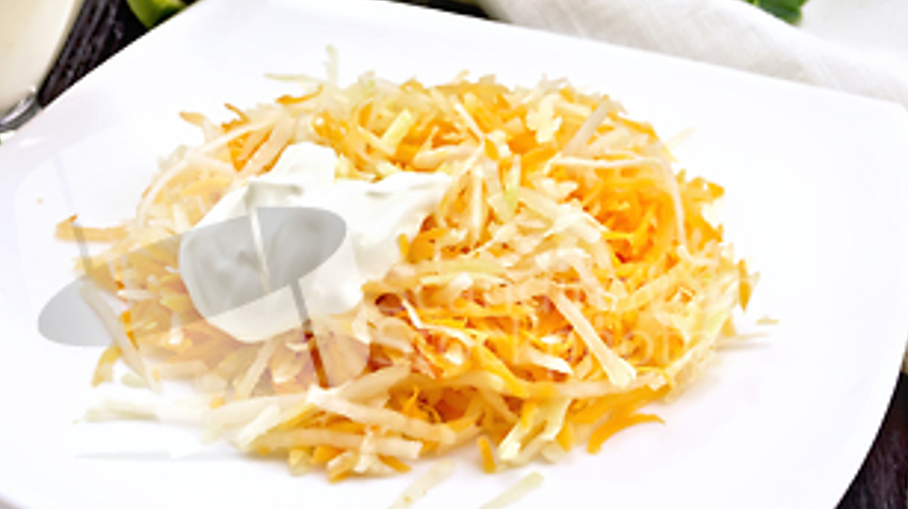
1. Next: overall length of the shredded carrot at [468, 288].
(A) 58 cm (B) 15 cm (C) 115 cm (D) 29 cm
B
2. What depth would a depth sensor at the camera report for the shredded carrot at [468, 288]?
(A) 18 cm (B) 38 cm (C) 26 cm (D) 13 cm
B
